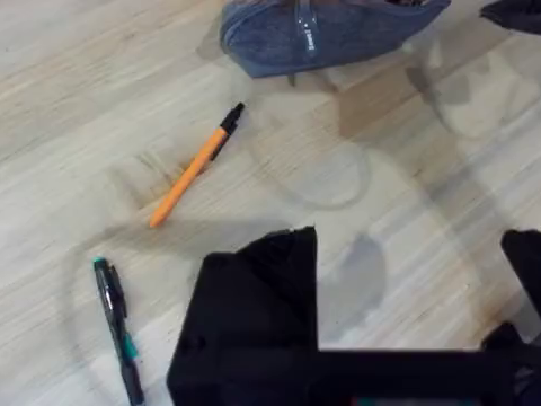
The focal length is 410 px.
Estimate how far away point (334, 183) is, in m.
0.433
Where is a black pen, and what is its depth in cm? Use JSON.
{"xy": [107, 275], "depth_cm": 35.5}
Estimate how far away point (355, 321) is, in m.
0.421
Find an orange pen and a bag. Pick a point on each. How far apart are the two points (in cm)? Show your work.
Orange pen: at (212, 147), depth ≈ 39.2 cm
Bag: at (287, 37), depth ≈ 38.1 cm
Gap across the image ≈ 12.4 cm
Depth gap = 39.2 − 38.1 = 1.1 cm
Distance = √(gap across the image² + depth gap²) = √(12.4² + 1.1²) = 12.4 cm
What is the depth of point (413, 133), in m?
0.467
